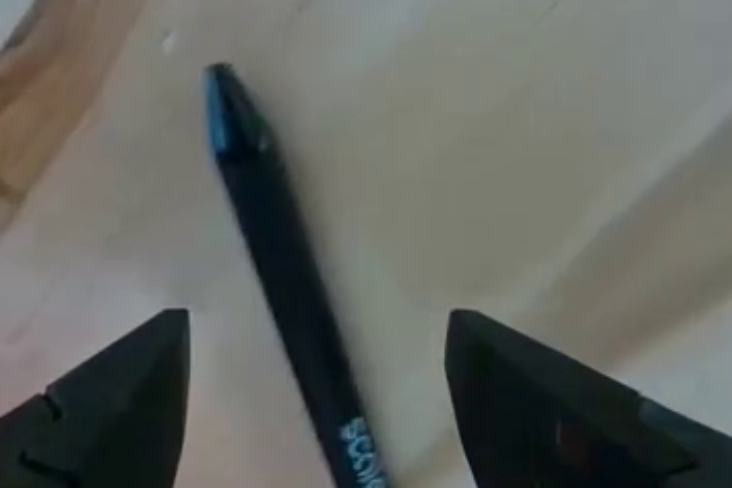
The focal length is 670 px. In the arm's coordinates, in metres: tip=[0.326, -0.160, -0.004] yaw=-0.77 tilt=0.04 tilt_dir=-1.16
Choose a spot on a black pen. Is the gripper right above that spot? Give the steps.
Black pen: at (245, 147)
Going straight down, the gripper lands at: (325, 319)
Offset right in the image ≈ -0.013 m
Offset up in the image ≈ 0.032 m
Image right, in the arm's axes = (cos(yaw), sin(yaw)) = (cos(-0.77), sin(-0.77)) = (0.718, -0.696)
Image up, in the arm's axes = (-sin(yaw), cos(yaw)) = (0.696, 0.718)
Move = offset right * image right + offset up * image up = -0.013 * (0.718, -0.696) + 0.032 * (0.696, 0.718) = (0.013, 0.032) m
Target = tip + move = (0.326, -0.160) + (0.013, 0.032) = (0.339, -0.128) m
Distance to move = sqrt(0.013^2 + 0.032^2) = 0.035 m
Lined up (within 0.02 m)? 0.035 >= 0.02, so no
